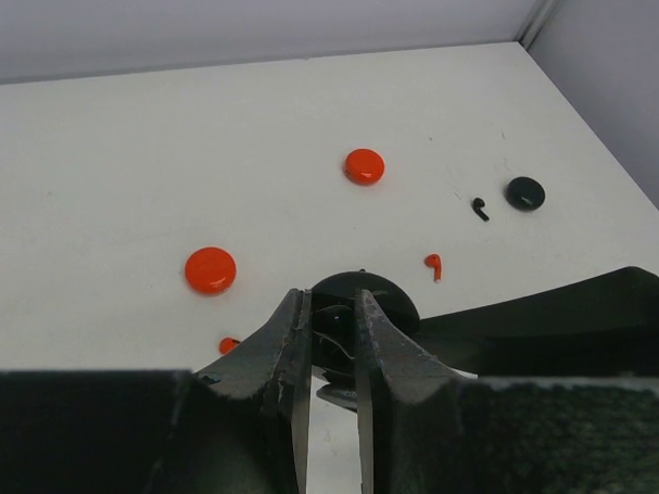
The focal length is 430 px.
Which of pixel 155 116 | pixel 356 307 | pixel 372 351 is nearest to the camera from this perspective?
pixel 372 351

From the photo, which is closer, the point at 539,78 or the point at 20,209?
the point at 20,209

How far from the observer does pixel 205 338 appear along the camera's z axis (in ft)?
1.305

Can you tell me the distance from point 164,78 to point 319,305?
521 mm

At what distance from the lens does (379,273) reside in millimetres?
464

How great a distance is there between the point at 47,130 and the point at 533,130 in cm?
64.7

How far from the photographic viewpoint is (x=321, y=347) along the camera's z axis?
0.157 meters

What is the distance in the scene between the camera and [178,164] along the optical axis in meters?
0.494

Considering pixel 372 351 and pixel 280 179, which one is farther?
pixel 280 179

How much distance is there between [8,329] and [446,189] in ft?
1.598

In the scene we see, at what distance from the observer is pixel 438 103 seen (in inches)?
24.61

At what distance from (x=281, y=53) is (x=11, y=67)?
34.6 cm

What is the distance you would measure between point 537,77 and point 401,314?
0.698 meters

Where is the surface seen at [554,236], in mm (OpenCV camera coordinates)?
(284, -14, 531)

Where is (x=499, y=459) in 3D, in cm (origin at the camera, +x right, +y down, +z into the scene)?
(1.2, 1.5, 3.0)

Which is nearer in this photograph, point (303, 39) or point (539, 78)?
point (303, 39)

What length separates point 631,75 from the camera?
626mm

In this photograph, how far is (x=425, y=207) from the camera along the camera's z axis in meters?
0.520

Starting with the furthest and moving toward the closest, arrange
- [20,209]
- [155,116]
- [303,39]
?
1. [303,39]
2. [155,116]
3. [20,209]

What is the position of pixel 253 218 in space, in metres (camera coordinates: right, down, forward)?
(-0.084, -0.031, 0.473)

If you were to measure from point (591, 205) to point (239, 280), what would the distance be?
476 mm

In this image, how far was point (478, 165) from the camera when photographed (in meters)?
0.573

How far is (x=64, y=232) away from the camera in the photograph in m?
0.428
